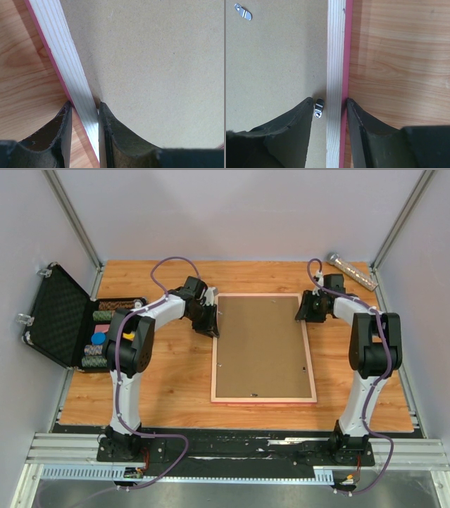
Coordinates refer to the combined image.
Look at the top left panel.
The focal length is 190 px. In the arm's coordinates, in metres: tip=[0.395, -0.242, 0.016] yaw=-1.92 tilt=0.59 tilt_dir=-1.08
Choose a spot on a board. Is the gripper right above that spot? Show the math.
Board: at (169, 56)
Spot straight below the gripper: (85, 106)
Offset right in the image ~ 0.079 m
Offset up in the image ~ 0.032 m
Image right, in the arm's axes = (cos(yaw), sin(yaw)) = (cos(-1.92), sin(-1.92)) = (-0.342, -0.940)
Image up, in the arm's axes = (-sin(yaw), cos(yaw)) = (0.940, -0.342)
Move = offset right * image right + offset up * image up = 0.079 * (-0.342, -0.940) + 0.032 * (0.940, -0.342) = (0.003, -0.085) m
New position = tip + move = (0.395, -0.242) + (0.003, -0.085) = (0.398, -0.327) m
Distance to move = sqrt(0.003**2 + (-0.085)**2) = 0.085 m
Lined up (within 0.02 m)? 0.085 >= 0.02, so no
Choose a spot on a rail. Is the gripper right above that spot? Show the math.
Rail: at (60, 43)
Spot straight below the gripper: (85, 106)
Offset right in the image ~ -0.019 m
Offset up in the image ~ 0.053 m
Image right, in the arm's axes = (cos(yaw), sin(yaw)) = (cos(-1.92), sin(-1.92)) = (-0.342, -0.940)
Image up, in the arm's axes = (-sin(yaw), cos(yaw)) = (0.940, -0.342)
Move = offset right * image right + offset up * image up = -0.019 * (-0.342, -0.940) + 0.053 * (0.940, -0.342) = (0.056, 0.000) m
New position = tip + move = (0.395, -0.242) + (0.056, 0.000) = (0.451, -0.242) m
Distance to move = sqrt(0.056**2 + 0.000**2) = 0.056 m
Lined up (within 0.02 m)? 0.056 >= 0.02, so no
